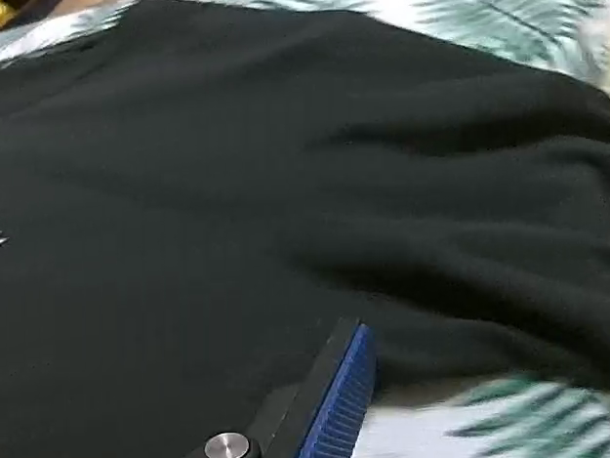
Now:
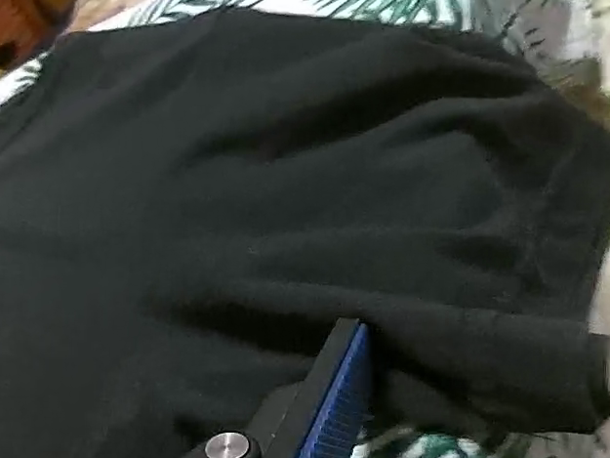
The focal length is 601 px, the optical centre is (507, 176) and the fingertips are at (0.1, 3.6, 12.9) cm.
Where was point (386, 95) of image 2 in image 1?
[522, 123]
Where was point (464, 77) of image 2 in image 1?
[588, 122]
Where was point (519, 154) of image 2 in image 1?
out of view
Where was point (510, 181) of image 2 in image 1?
out of view
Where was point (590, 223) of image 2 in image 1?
out of view
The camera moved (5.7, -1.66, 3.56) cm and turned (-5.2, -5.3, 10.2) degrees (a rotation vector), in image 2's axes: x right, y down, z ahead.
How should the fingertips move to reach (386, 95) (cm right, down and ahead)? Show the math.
Same point in image 1: (522, 123)
Lens distortion: small
With the camera's turn undone = (522, 123) rotated by (5.2, 5.3, -10.2) degrees = (563, 60)
Shift in x = 563 - 386 = 177 px
Pixels from centre = 563 - 507 = 56 px
Depth = (focal length * move right - pixels from centre * move ahead) / shift = (601 * 5.7 - 56 * 3.56) / 177 = (3425.7 - 199.36) / 177 = 3226.34 / 177 = 18.2 cm
Right of the camera = (x - centre x) * depth / focal length = (386 - 507) * 18.2 / 601 = -3.7 cm
Down from the camera = (y - centre y) * depth / focal length = (95 - 176) * 18.2 / 601 = -2.5 cm
Offset = (right, down, depth) - fingertips = (-3.7, -2.5, 18.2) - (0.1, 3.6, 12.9) = (-3.8, -6.1, 5.3) cm
Is that point where the fingertips would close? no
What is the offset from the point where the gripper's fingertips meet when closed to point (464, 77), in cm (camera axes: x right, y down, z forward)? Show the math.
Same point in image 1: (588, 122)
Lens distortion: small
With the camera's turn undone = (588, 122) rotated by (5.2, 5.3, -10.2) degrees = (631, 46)
Shift in x = 631 - 464 = 167 px
Pixels from centre = 631 - 507 = 124 px
Depth = (focal length * move right - pixels from centre * move ahead) / shift = (601 * 5.7 - 124 * 3.56) / 167 = (3425.7 - 441.44) / 167 = 2984.26 / 167 = 17.9 cm
Right of the camera = (x - centre x) * depth / focal length = (464 - 507) * 17.9 / 601 = -1.3 cm
Down from the camera = (y - centre y) * depth / focal length = (77 - 176) * 17.9 / 601 = -2.9 cm
Offset = (right, down, depth) - fingertips = (-1.3, -2.9, 17.9) - (0.1, 3.6, 12.9) = (-1.4, -6.5, 5.0) cm
Is that point where the fingertips would close? no
